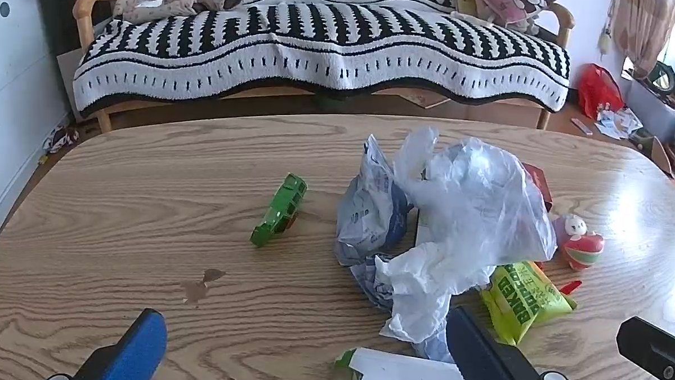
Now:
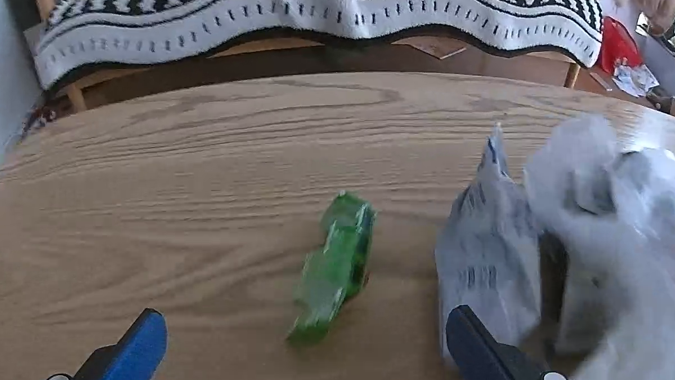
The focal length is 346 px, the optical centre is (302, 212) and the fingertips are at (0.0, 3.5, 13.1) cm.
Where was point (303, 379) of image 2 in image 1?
[258, 263]
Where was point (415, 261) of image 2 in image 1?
[329, 214]
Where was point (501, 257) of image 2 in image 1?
[371, 204]
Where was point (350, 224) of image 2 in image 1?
[290, 187]
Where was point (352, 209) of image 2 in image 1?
[292, 182]
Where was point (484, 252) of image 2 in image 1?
[363, 203]
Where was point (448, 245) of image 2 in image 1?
[346, 203]
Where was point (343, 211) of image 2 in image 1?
[288, 183]
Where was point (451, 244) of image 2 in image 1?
[346, 202]
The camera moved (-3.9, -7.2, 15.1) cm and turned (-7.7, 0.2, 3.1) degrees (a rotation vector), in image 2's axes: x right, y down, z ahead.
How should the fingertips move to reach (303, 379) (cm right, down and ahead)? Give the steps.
Same point in image 1: (258, 263)
Lens distortion: large, but it has little effect on this depth
With the camera's turn undone = (258, 263) rotated by (7.7, -0.2, -3.1) degrees = (259, 218)
Parallax in y = 218 − 379 = -161 px
Pixels from centre = 218 − 212 = 6 px
Depth = (focal length × move down − pixels from centre × move ahead) ÷ parallax = (346 × (-7.2) − 6 × 15.1) ÷ (-161) = (-2491.2 − 90.6) ÷ (-161) = -2581.8 ÷ (-161) = 16.0 cm
Right of the camera ≈ 0.1 cm
Down from the camera ≈ 8.4 cm
Offset = (right, down, depth) − fingertips = (0.1, 8.4, 16.0) − (0.0, 3.5, 13.1) = (0.1, 4.9, 2.9) cm
If I closed now, would that point be between the fingertips? no
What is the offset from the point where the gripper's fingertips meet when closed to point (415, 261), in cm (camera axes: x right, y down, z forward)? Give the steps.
Same point in image 1: (329, 214)
Lens distortion: small
With the camera's turn undone = (329, 214) rotated by (7.7, -0.2, -3.1) degrees = (327, 166)
Parallax in y = 166 − 261 = -95 px
Pixels from centre = 166 − 212 = -46 px
Depth = (focal length × move down − pixels from centre × move ahead) ÷ parallax = (346 × (-7.2) − (-46) × 15.1) ÷ (-95) = (-2491.2 − (-694.6)) ÷ (-95) = -1796.6 ÷ (-95) = 18.9 cm
Right of the camera ≈ 6.4 cm
Down from the camera ≈ 2.8 cm
Offset = (right, down, depth) − fingertips = (6.4, 2.8, 18.9) − (0.0, 3.5, 13.1) = (6.4, -0.7, 5.8) cm
If I closed now, would that point be between the fingertips? no
